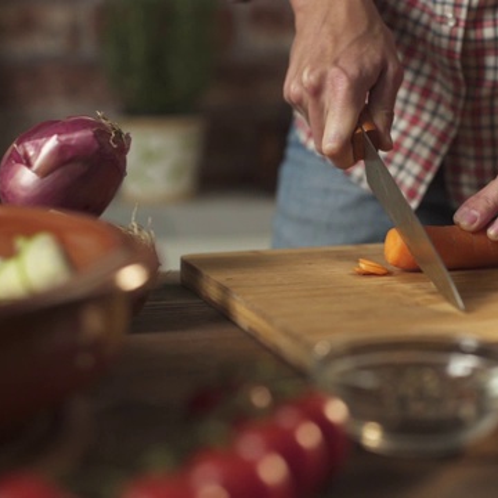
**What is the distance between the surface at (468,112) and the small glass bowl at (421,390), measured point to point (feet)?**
2.4 ft

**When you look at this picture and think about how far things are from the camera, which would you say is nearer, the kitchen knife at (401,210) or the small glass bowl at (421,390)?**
the small glass bowl

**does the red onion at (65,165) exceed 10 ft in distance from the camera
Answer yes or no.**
no

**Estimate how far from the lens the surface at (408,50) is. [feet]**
5.7 ft

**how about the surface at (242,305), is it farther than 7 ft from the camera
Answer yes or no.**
no

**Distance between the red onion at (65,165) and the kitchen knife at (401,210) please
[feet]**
0.8 ft

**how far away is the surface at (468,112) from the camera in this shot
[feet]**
5.8 ft

